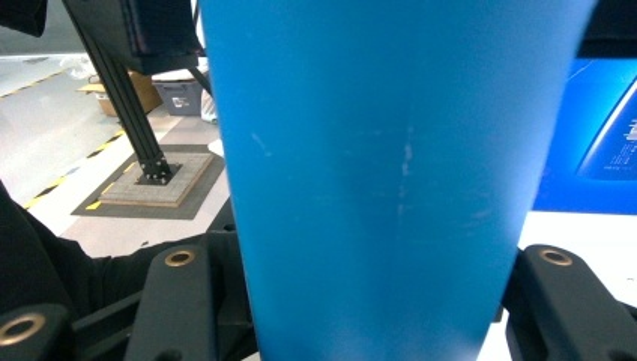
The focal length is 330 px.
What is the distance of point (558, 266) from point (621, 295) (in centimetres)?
28.3

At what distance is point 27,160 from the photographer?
1.988 metres

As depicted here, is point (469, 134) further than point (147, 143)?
No

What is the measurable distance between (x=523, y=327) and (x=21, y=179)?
2.435 meters

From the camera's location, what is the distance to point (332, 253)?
0.053 m

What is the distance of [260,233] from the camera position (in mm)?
55

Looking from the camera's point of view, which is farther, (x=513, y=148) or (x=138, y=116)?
(x=138, y=116)

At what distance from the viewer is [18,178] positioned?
5.985ft

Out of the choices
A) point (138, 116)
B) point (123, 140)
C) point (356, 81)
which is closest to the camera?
point (356, 81)

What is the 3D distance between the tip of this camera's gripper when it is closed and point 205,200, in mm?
1494

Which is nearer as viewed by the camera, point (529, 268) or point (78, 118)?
point (529, 268)

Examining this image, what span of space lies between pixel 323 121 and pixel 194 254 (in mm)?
51

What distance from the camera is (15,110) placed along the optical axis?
270.7 cm

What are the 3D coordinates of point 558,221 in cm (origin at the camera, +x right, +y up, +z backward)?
(24.7, -4.3, -33.3)

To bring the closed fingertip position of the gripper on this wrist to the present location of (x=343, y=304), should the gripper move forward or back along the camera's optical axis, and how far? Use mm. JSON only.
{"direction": "back", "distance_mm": 54}

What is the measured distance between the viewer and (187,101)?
2213 mm

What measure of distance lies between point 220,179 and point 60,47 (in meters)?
3.427

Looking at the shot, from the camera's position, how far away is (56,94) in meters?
2.962

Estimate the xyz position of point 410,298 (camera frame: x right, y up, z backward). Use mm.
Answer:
(16, -21, -57)

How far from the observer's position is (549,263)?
0.070 metres

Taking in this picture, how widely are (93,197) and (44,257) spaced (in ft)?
5.072

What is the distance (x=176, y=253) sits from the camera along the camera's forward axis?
77mm

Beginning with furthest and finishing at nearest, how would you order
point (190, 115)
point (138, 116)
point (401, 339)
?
point (190, 115) → point (138, 116) → point (401, 339)

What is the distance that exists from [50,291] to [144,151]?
139.5cm

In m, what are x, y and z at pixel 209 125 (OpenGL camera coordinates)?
(-0.700, 0.351, -2.108)

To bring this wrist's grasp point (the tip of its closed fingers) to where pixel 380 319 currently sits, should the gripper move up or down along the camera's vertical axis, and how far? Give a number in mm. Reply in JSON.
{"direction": "down", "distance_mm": 19}

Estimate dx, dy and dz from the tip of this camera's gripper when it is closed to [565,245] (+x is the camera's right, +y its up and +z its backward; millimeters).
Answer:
(225, -56, -194)
